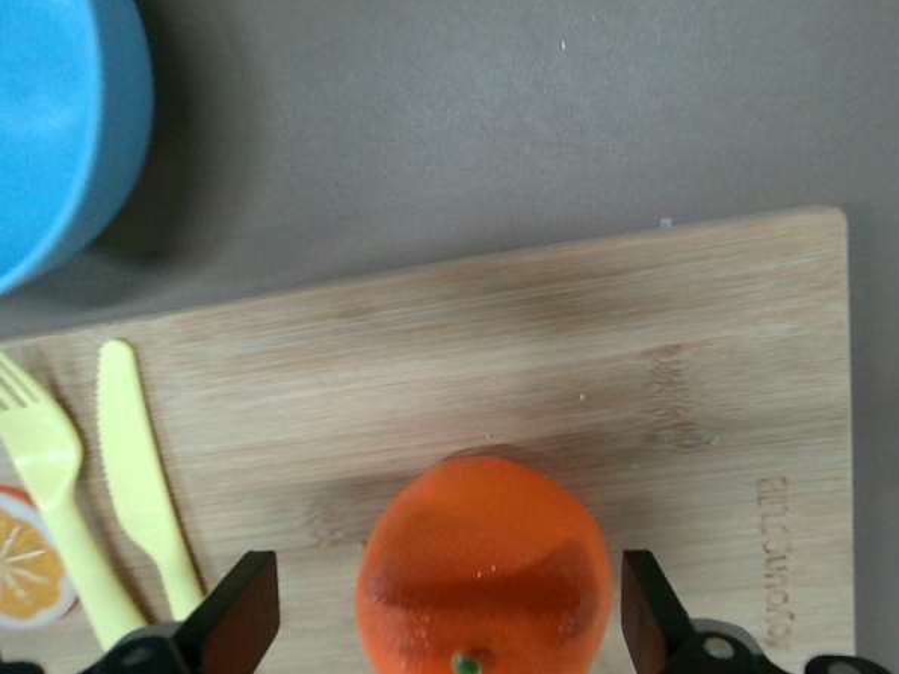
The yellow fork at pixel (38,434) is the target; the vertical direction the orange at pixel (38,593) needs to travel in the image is up.
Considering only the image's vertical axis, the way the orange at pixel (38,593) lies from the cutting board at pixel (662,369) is down.
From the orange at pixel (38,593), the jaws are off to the right as seen in the photo.
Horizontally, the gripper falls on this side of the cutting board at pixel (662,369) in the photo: left
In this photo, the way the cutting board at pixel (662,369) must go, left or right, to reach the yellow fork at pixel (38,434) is left.
